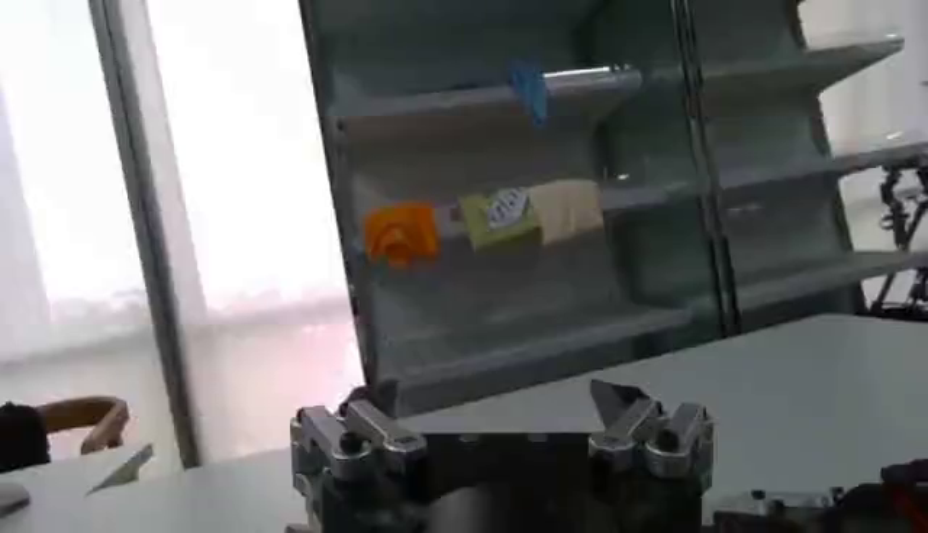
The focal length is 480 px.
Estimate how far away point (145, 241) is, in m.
1.652
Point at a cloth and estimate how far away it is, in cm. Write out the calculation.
Location: (566, 200)
Endpoints: (560, 181), (576, 234)
Apparent size = √((576 - 560)² + (234 - 181)²) = 55 px
Physical size ≈ 15.0 cm
Distance = focal length · physical size / apparent size = 480 · 15.0 / 55 = 130.9 cm
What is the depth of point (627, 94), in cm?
142.2
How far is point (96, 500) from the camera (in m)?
0.591
